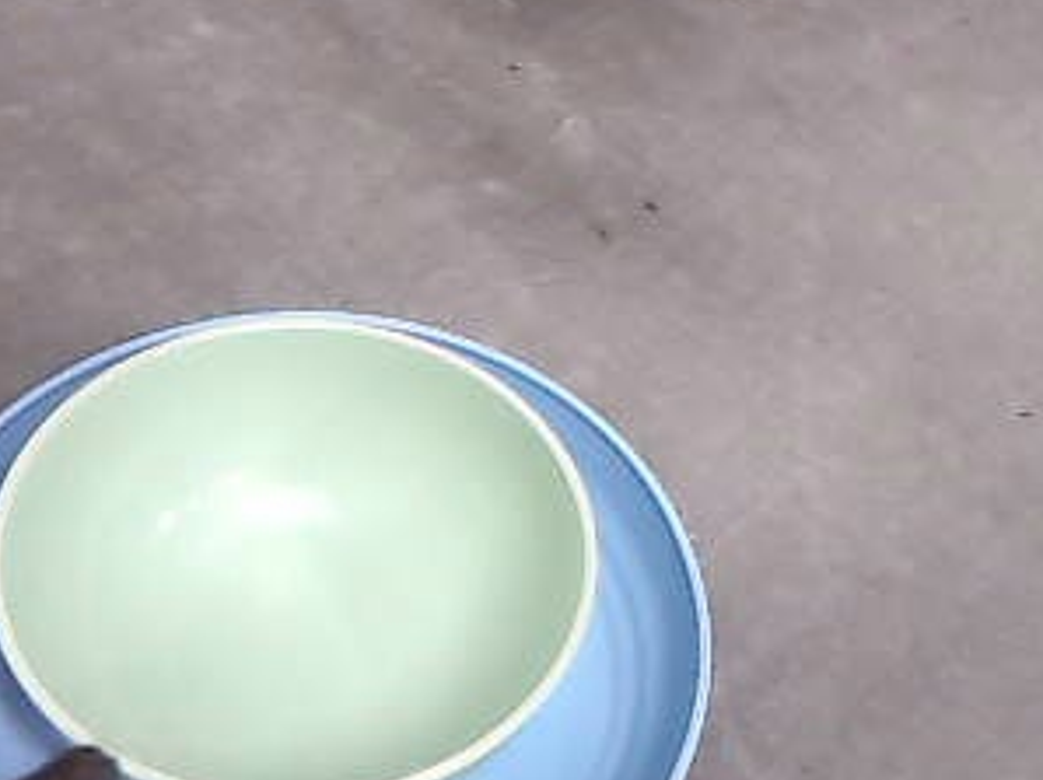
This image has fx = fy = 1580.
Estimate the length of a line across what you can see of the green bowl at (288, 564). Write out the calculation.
Real size ≈ 14.3 cm
Edges: (3, 646), (582, 484)
Size in the image = √((582 − 3)² + (646 − 484)²) = 601 px
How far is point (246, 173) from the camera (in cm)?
52.2
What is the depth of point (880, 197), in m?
0.588
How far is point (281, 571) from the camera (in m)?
0.424
